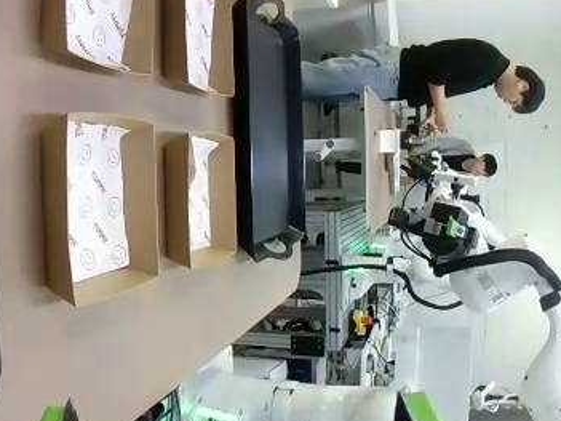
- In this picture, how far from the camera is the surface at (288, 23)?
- 99.8 centimeters.
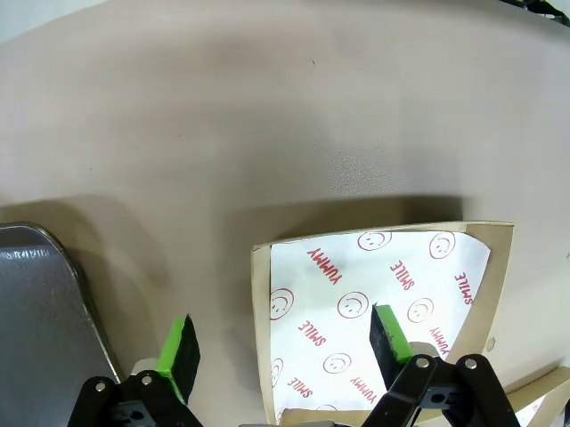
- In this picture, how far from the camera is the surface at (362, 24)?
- 13.2 centimeters.
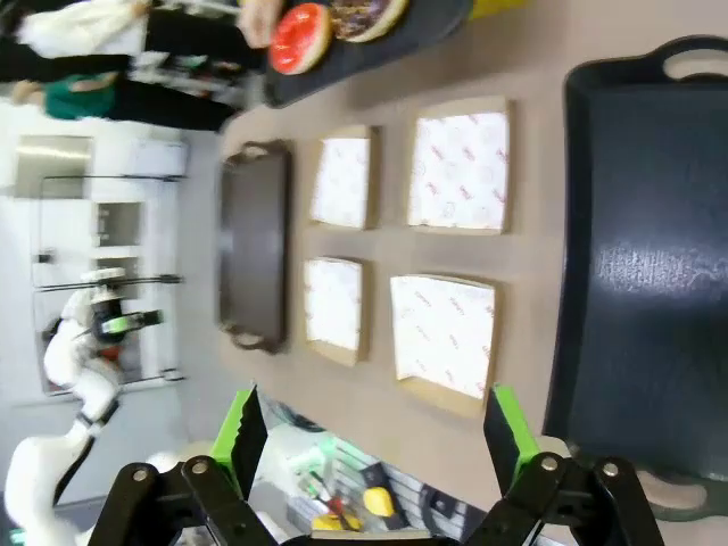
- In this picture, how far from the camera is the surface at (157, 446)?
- 386.9 centimeters.
